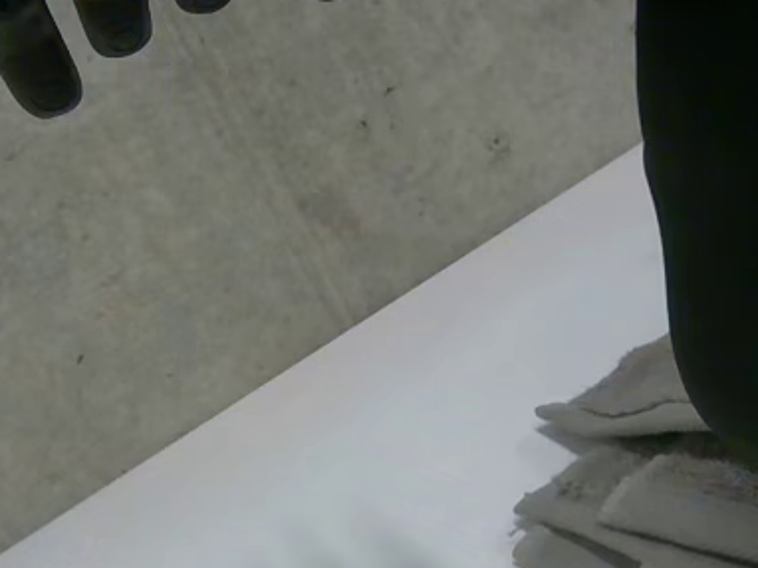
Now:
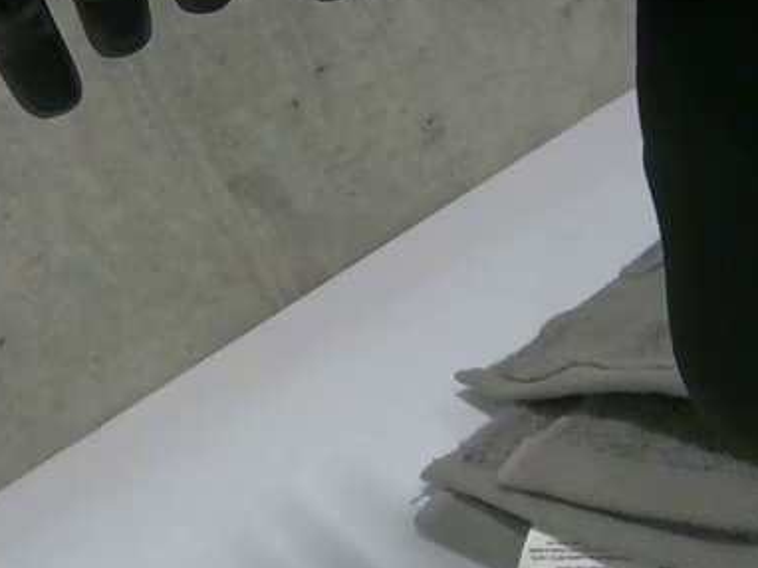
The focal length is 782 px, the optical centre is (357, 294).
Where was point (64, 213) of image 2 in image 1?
[141, 233]
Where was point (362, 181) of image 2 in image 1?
[429, 200]
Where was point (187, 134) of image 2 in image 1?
[259, 155]
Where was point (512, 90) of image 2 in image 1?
[579, 108]
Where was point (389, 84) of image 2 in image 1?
[457, 104]
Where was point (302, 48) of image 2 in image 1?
[371, 70]
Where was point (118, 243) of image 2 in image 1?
[191, 262]
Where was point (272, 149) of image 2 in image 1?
[341, 170]
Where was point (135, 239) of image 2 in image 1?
[209, 258]
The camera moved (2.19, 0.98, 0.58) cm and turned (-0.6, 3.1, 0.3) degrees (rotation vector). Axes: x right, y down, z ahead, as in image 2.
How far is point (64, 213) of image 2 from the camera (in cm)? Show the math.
In image 1: (141, 233)
Lens distortion: small
Corrected for the turn = (141, 233) rotated by (0.6, -3.1, -0.3) degrees = (94, 225)
Parallax in x = 94 - 64 = 30 px
Pixels from centre = 94 - 357 = -263 px
Depth = (focal length * move right - pixels from centre * move ahead) / parallax = (782 * 2.19 - (-263) * 0.58) / 30 = (1712.58 - (-152.54)) / 30 = 1865.12 / 30 = 62.2 cm
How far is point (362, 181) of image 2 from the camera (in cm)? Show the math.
In image 1: (429, 200)
Lens distortion: small
Corrected for the turn = (429, 200) rotated by (0.6, -3.1, -0.3) degrees = (386, 192)
Parallax in x = 386 - 362 = 24 px
Pixels from centre = 386 - 357 = 29 px
Depth = (focal length * move right - pixels from centre * move ahead) / parallax = (782 * 2.19 - 29 * 0.58) / 24 = (1712.58 - 16.82) / 24 = 1695.76 / 24 = 70.7 cm
